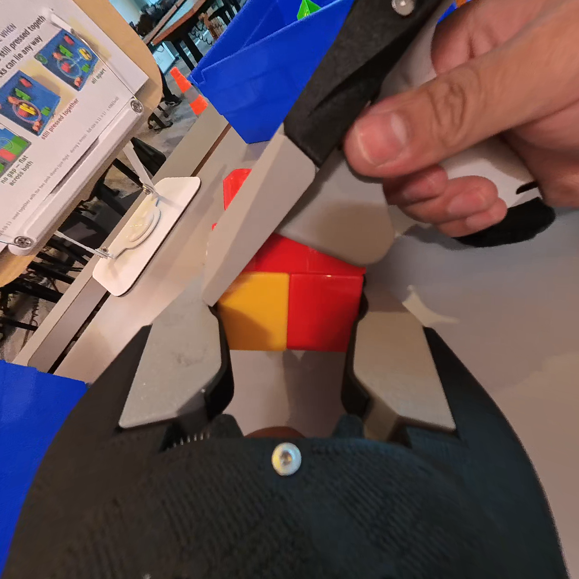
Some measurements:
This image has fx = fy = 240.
Would you say the spot at (x=166, y=45) is behind the spot at (x=387, y=54), depth-wise, from the camera's view? (yes/no)
Answer: Yes
Estimate the distance from the camera to the spot at (x=522, y=375). Tell me briefly.
Answer: About 4.7 inches from the camera.
Report the depth value at the spot at (x=226, y=257). Tell me briefly.
Answer: 3.4 inches, roughly.
I'd like the distance from the camera to the spot at (x=148, y=90). Answer in a sentence.
Answer: It's about 11.8 inches away.
